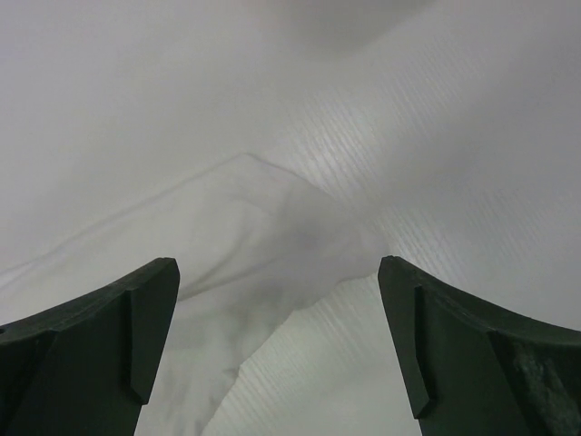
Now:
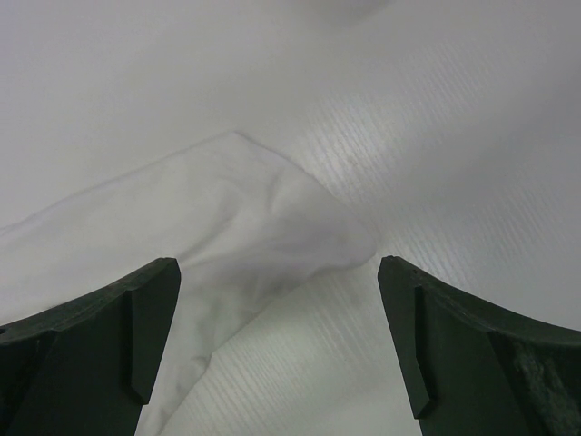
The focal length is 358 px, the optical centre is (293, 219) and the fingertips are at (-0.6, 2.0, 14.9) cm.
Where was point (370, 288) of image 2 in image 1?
[374, 289]
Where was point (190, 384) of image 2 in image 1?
[221, 395]
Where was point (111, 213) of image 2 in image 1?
[132, 239]
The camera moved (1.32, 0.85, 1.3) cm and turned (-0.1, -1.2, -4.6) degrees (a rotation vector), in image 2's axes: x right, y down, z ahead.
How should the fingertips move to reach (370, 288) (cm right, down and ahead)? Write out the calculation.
Match in image 1: (374, 289)
Lens distortion: small
Corrected for the turn = (374, 289) rotated by (0.1, 1.2, 4.6) degrees = (376, 295)
Shift in y = 295 − 288 = 7 px, too small to triangulate
Estimated depth ≈ 21.4 cm
Right of the camera = (x − centre x) × depth / focal length = (370 − 293) × 21.4 / 358 = 4.6 cm
Down from the camera = (y − centre y) × depth / focal length = (288 − 219) × 21.4 / 358 = 4.1 cm
Offset = (right, down, depth) − fingertips = (4.6, 4.1, 21.4) − (-0.6, 2.0, 14.9) = (5.2, 2.1, 6.5) cm
Between the fingers? no
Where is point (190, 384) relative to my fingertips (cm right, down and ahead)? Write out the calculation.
Match in image 1: (221, 395)
Lens distortion: small
Corrected for the turn = (221, 395) rotated by (0.1, 1.2, 4.6) degrees = (215, 387)
Shift in x = 215 − 190 = 25 px
Pixels from centre = 215 − 293 = -78 px
Depth = (focal length × move right − pixels from centre × move ahead) / shift = (358 × 1.32 − (-78) × 1.3) / 25 = (472.56 − (-101.4)) / 25 = 573.96 / 25 = 23.0 cm
Right of the camera = (x − centre x) × depth / focal length = (190 − 293) × 23.0 / 358 = -6.6 cm
Down from the camera = (y − centre y) × depth / focal length = (384 − 219) × 23.0 / 358 = 10.6 cm
Offset = (right, down, depth) − fingertips = (-6.6, 10.6, 23.0) − (-0.6, 2.0, 14.9) = (-6.0, 8.6, 8.1) cm
Between the fingers? no
